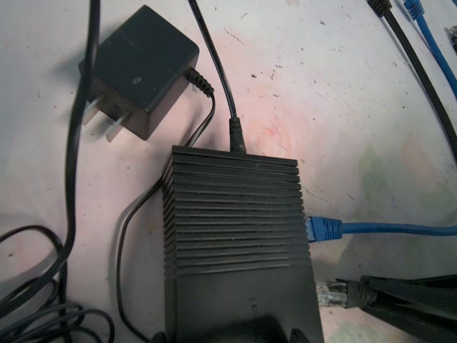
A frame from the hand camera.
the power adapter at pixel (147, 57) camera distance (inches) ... 4.4
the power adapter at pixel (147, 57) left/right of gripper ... left
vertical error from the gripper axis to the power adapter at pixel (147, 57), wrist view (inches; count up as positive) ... 3.8
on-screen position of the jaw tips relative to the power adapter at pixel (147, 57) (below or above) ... below
